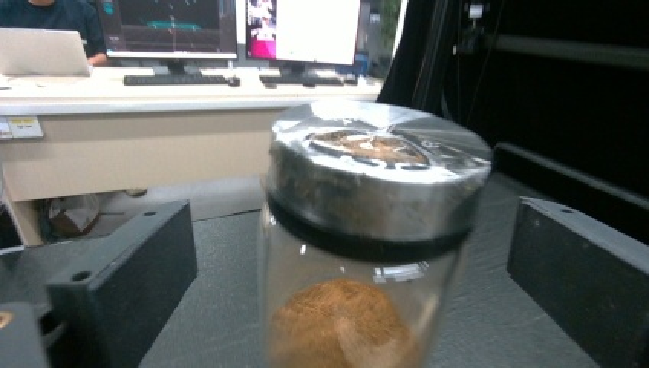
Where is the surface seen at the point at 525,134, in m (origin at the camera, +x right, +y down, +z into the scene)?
(0.716, -0.179, 1.177)

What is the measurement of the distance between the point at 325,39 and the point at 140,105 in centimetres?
108.8

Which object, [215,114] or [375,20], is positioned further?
[375,20]

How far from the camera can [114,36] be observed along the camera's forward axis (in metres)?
1.567

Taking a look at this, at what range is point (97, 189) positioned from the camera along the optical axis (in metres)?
1.448

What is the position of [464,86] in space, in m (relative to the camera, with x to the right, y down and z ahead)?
(0.572, -0.400, 1.357)

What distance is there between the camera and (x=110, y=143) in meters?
1.386

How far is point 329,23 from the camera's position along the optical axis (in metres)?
1.900

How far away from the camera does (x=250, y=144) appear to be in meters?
1.656

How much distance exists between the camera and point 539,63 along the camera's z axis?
1.116m

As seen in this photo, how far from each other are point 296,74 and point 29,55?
1215mm

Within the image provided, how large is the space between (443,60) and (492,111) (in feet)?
0.900

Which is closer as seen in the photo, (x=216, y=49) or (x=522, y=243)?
(x=522, y=243)

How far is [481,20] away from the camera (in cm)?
121.9

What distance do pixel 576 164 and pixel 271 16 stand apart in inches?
61.34

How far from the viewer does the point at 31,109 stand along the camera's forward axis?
1203 mm

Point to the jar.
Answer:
(368, 230)

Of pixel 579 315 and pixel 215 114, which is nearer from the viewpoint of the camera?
pixel 579 315
